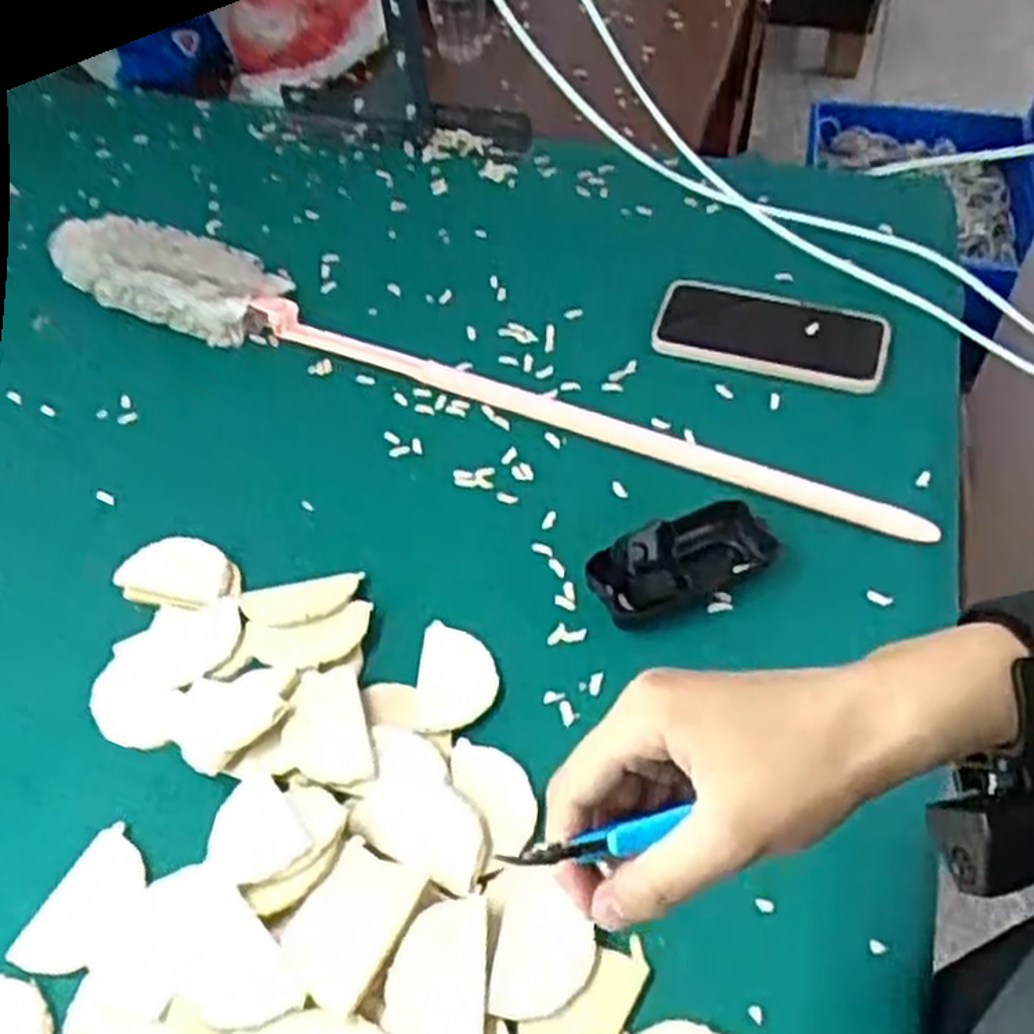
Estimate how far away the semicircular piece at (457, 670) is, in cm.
57.0
